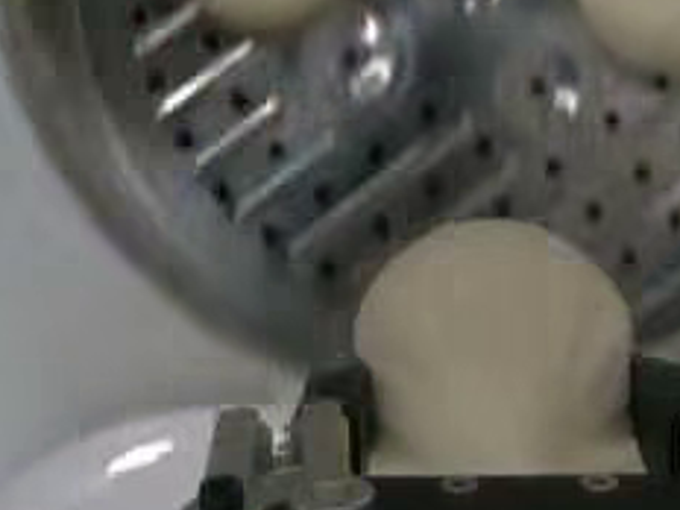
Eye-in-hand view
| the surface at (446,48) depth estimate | 362 millimetres |
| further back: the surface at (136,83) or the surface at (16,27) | the surface at (136,83) |
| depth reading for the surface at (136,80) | 359 millimetres |
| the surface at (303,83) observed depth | 362 millimetres |
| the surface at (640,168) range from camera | 366 millimetres |
